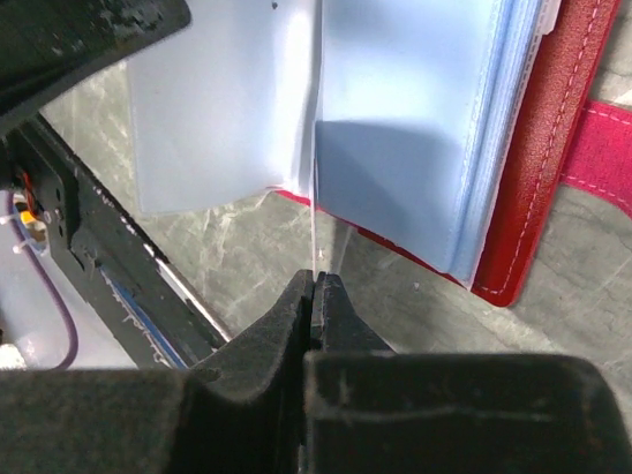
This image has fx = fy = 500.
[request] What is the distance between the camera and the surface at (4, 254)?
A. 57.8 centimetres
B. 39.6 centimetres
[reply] A
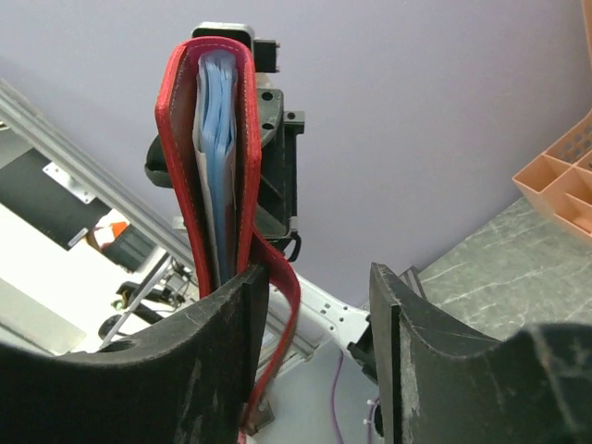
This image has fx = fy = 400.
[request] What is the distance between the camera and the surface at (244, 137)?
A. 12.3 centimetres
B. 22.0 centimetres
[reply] A
